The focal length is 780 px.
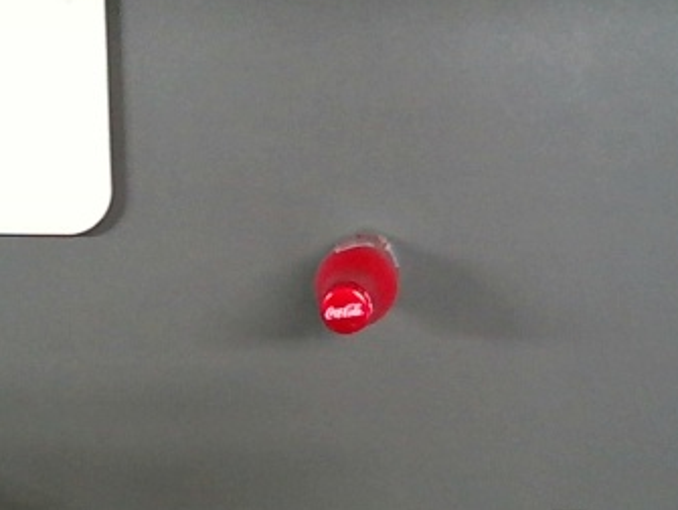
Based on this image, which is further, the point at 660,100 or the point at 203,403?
the point at 203,403

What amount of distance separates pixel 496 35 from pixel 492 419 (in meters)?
0.293

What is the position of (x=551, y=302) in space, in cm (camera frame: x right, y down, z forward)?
(16.2, 3.6, 59.1)

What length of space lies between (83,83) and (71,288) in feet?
0.520

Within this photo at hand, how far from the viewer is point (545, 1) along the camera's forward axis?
1.862 feet

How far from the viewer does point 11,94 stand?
605 millimetres

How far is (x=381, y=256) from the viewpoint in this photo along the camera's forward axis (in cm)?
54.8

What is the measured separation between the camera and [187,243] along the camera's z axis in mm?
607

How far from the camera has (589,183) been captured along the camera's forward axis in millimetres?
579

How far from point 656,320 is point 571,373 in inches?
2.98

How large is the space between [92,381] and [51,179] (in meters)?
0.162

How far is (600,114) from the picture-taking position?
0.573 m

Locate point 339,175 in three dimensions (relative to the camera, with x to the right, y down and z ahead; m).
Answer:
(0.000, -0.061, 0.593)

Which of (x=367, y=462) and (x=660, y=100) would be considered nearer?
(x=660, y=100)

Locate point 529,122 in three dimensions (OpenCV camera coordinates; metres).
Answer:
(0.142, -0.099, 0.578)

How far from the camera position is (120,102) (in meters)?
0.600

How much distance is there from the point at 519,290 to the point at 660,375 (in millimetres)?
128

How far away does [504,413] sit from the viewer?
603 mm

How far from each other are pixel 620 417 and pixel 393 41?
336 mm

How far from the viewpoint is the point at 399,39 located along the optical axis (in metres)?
0.579
